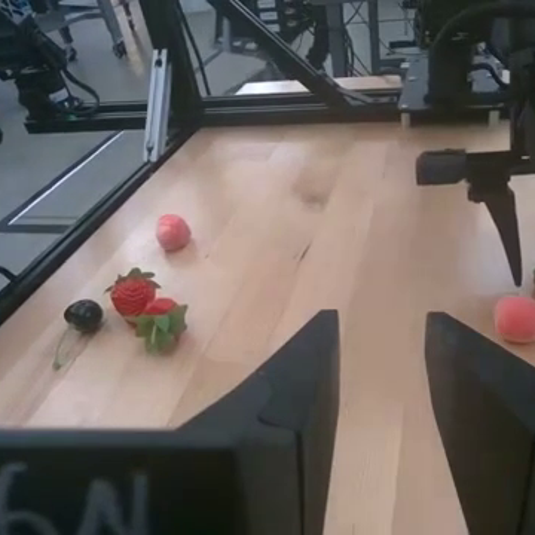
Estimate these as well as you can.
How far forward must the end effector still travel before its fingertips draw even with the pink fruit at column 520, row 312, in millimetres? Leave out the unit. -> 179
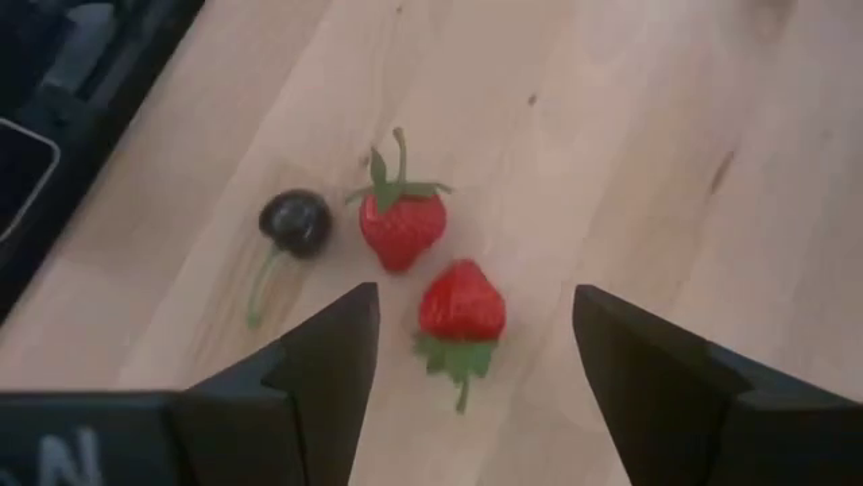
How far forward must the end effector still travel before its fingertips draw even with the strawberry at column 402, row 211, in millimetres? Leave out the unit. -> 46
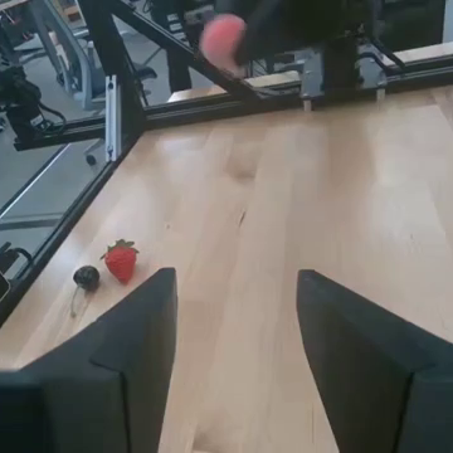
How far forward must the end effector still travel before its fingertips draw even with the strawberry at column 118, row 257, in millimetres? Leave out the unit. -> 281
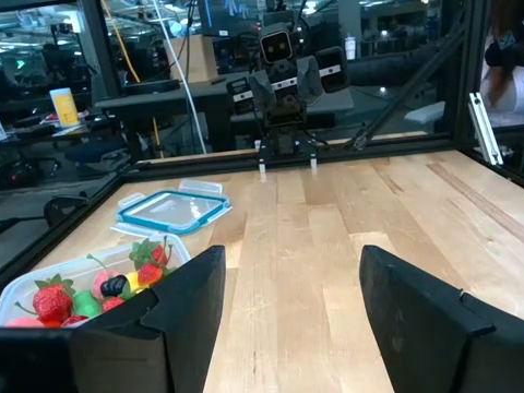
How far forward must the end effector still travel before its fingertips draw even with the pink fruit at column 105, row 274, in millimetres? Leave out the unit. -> 214
